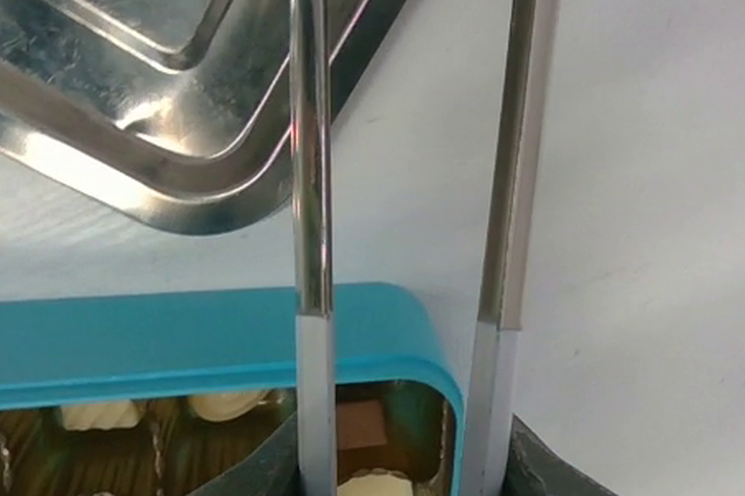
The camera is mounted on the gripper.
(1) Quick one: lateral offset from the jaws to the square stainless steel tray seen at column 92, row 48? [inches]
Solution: 3.4 in to the left
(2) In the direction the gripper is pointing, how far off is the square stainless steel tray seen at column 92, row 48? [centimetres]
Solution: About 10.4 cm
